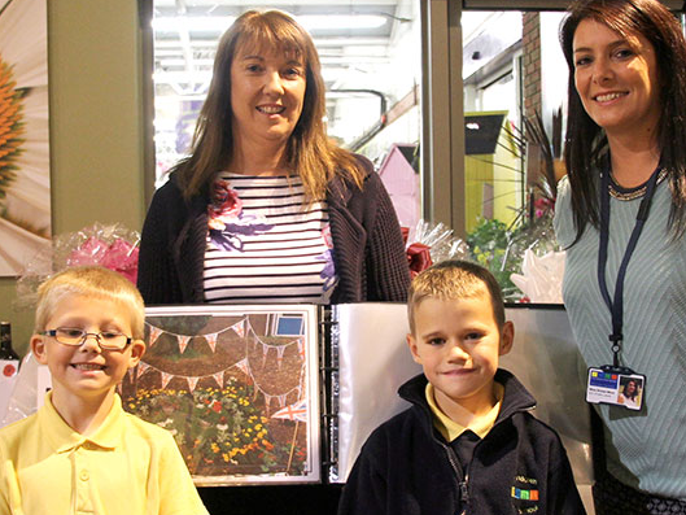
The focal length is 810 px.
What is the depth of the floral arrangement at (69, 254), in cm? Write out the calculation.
Edge pixels: (19, 278), (138, 256)
Real size ≈ 33.3 cm
Size in pixels = √((138 − 19)² + (278 − 256)²) = 121 px
Distance from the camera = focal length × real size ÷ size in pixels = 810 × 33.3 ÷ 121 = 222.9 cm
